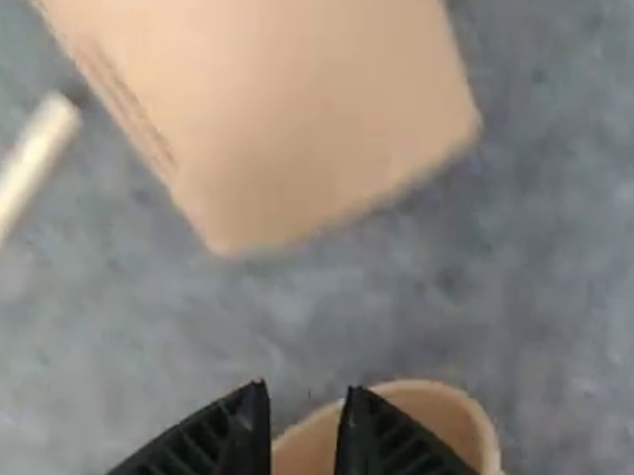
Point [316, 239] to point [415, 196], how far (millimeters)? 23 millimeters
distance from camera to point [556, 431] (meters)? 0.169 meters
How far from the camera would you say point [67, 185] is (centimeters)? 16.0 centimeters
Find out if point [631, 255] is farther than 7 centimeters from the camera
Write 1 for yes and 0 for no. 1
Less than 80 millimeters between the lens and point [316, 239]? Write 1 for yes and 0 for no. 0
